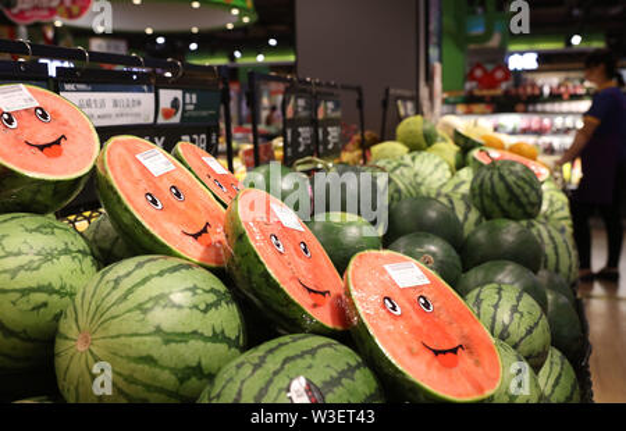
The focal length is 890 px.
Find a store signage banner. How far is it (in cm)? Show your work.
Location: (111, 102)
Edges: (60, 93), (153, 109)
Apparent size = sqrt((153 - 60)^2 + (109 - 93)^2) = 94 px
Physical size: about 17.3 cm
Depth = focal length * physical size / apparent size = 890 * 17.3 / 94 = 163.8 cm
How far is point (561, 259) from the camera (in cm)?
203.5
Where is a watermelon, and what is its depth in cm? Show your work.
Location: (146, 332)
Edges: (54, 360), (237, 306)
Apparent size = sqrt((237 - 54)^2 + (360 - 306)^2) = 191 px
Physical size: about 23.6 cm
Depth = focal length * physical size / apparent size = 890 * 23.6 / 191 = 110.0 cm
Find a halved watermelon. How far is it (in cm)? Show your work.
Location: (419, 331)
Edges: (351, 262), (484, 398)
Apparent size = sqrt((484 - 351)^2 + (398 - 262)^2) = 190 px
Physical size: about 25.2 cm
Depth = focal length * physical size / apparent size = 890 * 25.2 / 190 = 118.0 cm
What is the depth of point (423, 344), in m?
1.159
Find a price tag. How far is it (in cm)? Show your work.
Location: (406, 274)
Edges: (384, 266), (429, 282)
Apparent size = sqrt((429 - 384)^2 + (282 - 266)^2) = 48 px
Physical size: about 6.8 cm
Depth = focal length * physical size / apparent size = 890 * 6.8 / 48 = 126.1 cm
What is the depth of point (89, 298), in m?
1.121
